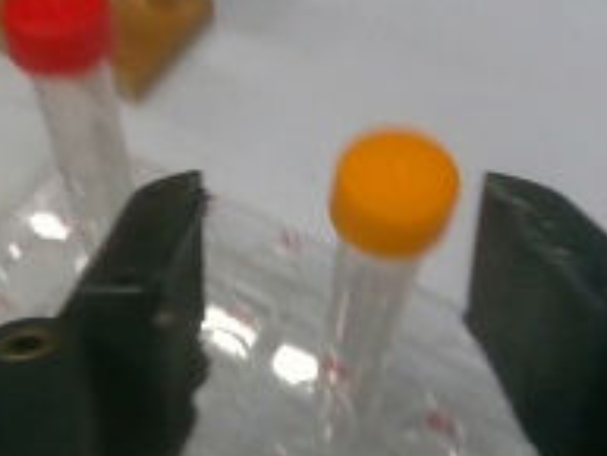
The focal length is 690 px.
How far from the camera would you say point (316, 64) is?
0.309 m

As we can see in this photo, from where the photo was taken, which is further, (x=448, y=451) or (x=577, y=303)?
(x=448, y=451)

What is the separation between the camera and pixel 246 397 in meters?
0.145

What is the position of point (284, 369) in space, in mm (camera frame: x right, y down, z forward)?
(-4, 30, 149)

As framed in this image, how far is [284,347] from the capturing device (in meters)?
0.151

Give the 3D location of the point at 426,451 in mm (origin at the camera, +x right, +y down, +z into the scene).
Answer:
(24, 45, 140)

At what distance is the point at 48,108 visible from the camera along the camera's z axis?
13.6 centimetres

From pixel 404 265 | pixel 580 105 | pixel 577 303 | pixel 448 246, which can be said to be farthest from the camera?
pixel 580 105

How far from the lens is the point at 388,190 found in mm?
112

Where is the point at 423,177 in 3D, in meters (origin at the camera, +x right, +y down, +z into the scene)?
(0.019, -0.008, 0.112)

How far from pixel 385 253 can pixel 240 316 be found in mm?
51

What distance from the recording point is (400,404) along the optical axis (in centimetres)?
14.6

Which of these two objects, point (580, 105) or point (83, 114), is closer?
point (83, 114)

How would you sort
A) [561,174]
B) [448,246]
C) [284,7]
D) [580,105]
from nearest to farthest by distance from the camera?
[448,246], [561,174], [580,105], [284,7]

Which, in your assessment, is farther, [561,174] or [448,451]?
[561,174]

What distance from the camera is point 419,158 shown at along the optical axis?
11.4 cm

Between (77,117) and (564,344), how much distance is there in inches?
4.10

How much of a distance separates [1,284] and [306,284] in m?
0.070

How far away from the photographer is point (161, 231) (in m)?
0.086

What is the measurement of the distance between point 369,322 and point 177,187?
5.4 centimetres

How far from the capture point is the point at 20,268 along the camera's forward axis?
15.6 centimetres
